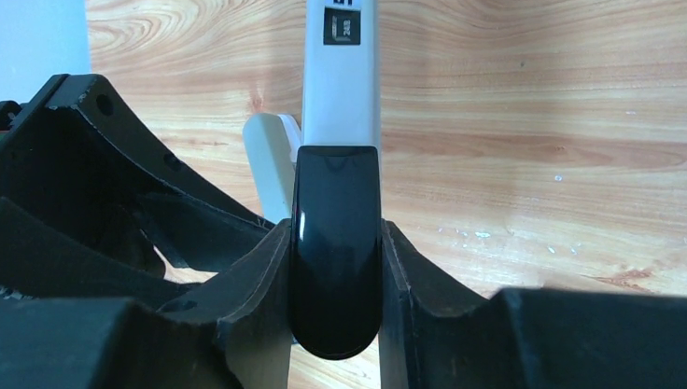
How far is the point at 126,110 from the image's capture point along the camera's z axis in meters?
0.15

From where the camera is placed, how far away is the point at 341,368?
0.33m

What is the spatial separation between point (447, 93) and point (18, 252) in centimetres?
22.0

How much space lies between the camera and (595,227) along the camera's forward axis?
0.689ft

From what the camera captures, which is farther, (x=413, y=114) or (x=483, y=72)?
(x=413, y=114)

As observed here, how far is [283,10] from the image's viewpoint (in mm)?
311

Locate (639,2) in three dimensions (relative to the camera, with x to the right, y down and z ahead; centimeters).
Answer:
(13.8, -9.0, 18.6)

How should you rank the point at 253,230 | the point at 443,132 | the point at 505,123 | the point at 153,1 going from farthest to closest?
the point at 153,1 > the point at 443,132 > the point at 505,123 > the point at 253,230

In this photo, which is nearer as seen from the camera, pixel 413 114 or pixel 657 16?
pixel 657 16

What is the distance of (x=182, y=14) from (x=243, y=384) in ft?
1.33

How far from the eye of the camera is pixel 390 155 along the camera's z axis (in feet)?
0.90

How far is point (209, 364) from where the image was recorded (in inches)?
2.14

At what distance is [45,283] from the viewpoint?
10.3cm

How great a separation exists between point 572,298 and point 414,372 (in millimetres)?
44

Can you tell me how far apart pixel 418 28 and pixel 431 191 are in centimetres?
10.4

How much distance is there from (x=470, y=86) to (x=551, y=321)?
22.4 cm

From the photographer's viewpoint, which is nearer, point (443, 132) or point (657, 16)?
point (657, 16)

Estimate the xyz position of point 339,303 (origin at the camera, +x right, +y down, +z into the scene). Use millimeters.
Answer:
(-1, 31, 115)

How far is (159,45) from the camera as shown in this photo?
1.368 ft

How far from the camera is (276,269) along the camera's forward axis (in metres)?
0.10

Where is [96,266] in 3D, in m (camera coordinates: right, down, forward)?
(-0.073, 0.021, 0.117)

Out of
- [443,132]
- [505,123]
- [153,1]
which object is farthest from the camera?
[153,1]

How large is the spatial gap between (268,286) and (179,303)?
20 mm
